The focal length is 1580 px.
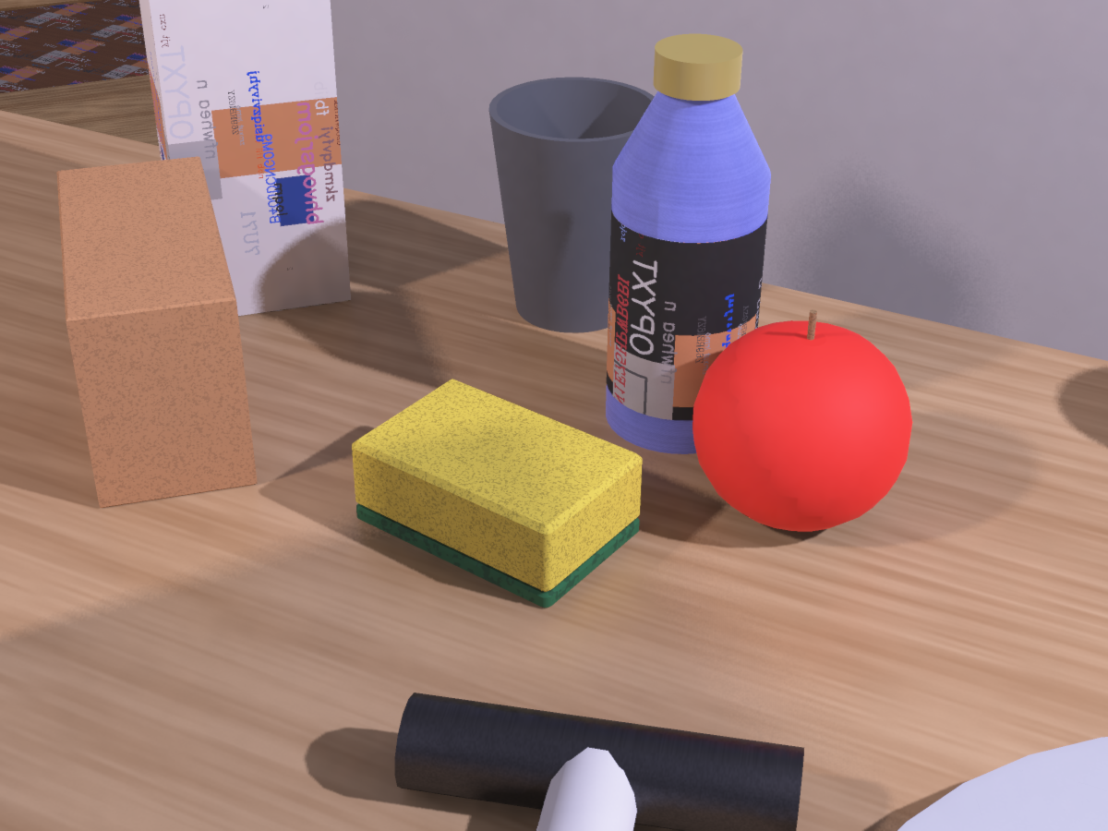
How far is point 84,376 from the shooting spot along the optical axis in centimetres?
53.2

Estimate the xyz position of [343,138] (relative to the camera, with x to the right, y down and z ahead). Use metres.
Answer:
(-0.155, -0.204, 1.162)

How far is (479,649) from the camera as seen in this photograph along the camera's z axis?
0.499 meters

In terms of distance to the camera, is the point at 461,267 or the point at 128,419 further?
the point at 461,267

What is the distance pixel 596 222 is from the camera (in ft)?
2.093

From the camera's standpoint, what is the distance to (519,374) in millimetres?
642

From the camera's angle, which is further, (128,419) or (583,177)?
(583,177)

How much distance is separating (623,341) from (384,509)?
11.0 centimetres

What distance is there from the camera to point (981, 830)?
1.368 ft

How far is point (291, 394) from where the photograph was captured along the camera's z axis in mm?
628

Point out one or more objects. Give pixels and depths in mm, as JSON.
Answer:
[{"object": "sponge", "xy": [499, 490], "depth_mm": 516}, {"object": "bottle", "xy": [682, 242], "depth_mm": 547}]

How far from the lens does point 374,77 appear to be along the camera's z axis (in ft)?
3.682

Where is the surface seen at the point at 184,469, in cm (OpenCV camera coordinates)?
(-13.2, 1.9, 56.2)

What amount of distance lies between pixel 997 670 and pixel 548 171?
0.261m

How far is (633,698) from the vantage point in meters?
0.481

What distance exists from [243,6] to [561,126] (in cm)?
14.5

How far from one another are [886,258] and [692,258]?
49.1 cm

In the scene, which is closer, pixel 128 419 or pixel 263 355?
pixel 128 419
